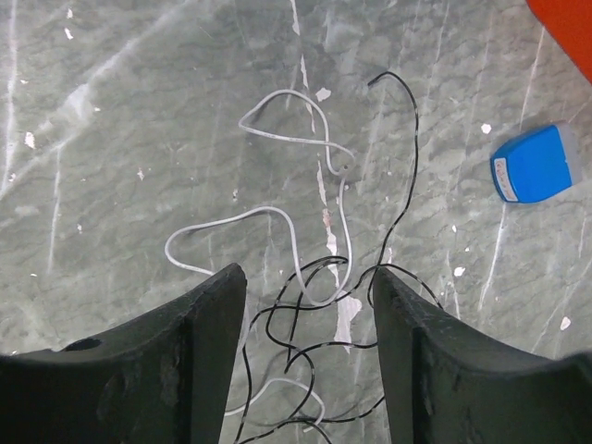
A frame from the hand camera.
If the hand sits mid-frame, which side of it, right or left, has less room to spare because of the small blue block near <536, 168>? Right
If you read the photo like a line of English text, does the small blue block near <536, 168> come before or after the middle? After
